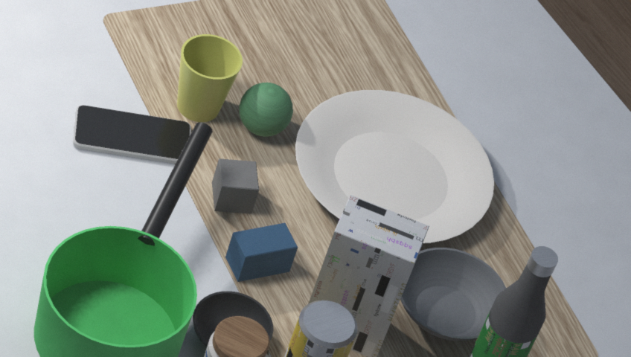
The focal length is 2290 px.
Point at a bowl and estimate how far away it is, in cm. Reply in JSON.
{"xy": [451, 293], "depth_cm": 273.3}
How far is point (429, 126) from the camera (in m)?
2.900
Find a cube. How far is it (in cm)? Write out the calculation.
Position in the image: (235, 186)
Edges: (233, 212), (237, 160)
Size in the image = sqrt((237 - 233)^2 + (212 - 160)^2) = 52 px
Real size ≈ 6.2 cm
Depth = focal length * real size / size in the image = 2290 * 6.2 / 52 = 273.0 cm
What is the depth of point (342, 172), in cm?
282.5
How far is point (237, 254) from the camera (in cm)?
265.9
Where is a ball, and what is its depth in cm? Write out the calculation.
Position in the image: (266, 109)
Edges: (247, 90), (285, 128)
Size in the image = sqrt((285 - 247)^2 + (128 - 90)^2) = 54 px
Real size ≈ 6.6 cm
Depth = focal length * real size / size in the image = 2290 * 6.6 / 54 = 279.9 cm
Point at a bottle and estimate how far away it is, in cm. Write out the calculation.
Position in the image: (518, 311)
Edges: (497, 296), (545, 318)
Size in the image = sqrt((545 - 497)^2 + (318 - 296)^2) = 53 px
Real size ≈ 5.8 cm
Depth = focal length * real size / size in the image = 2290 * 5.8 / 53 = 250.6 cm
